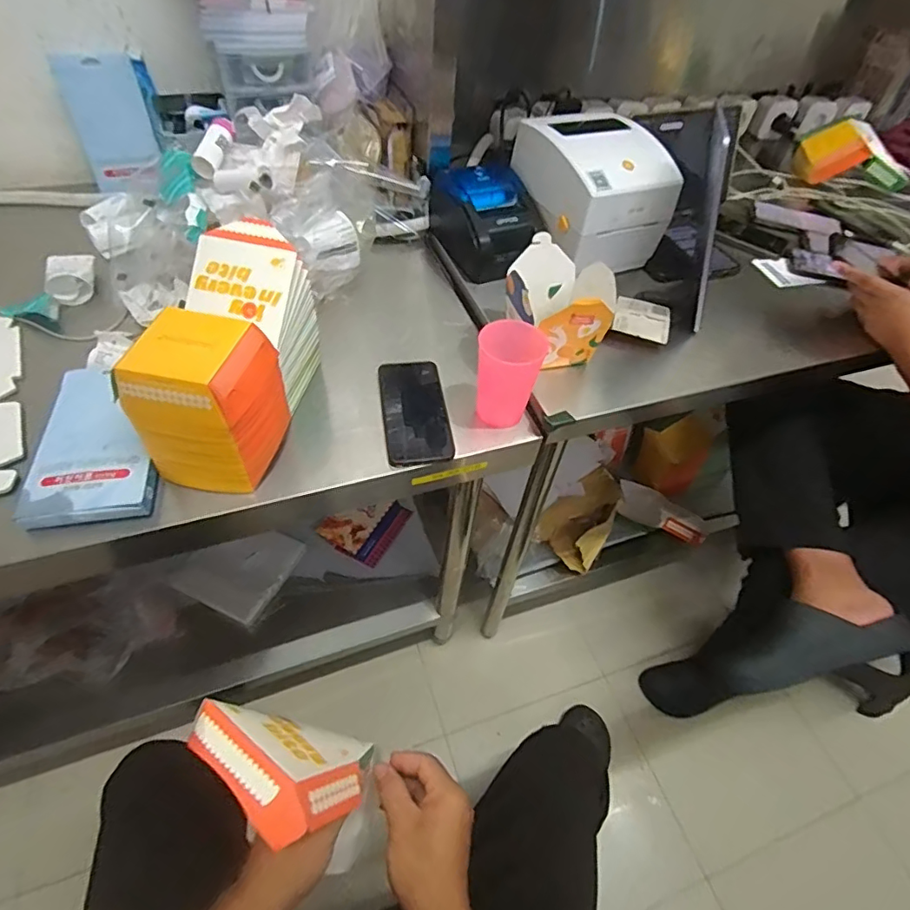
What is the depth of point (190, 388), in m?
0.496
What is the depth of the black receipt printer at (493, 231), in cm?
83.8
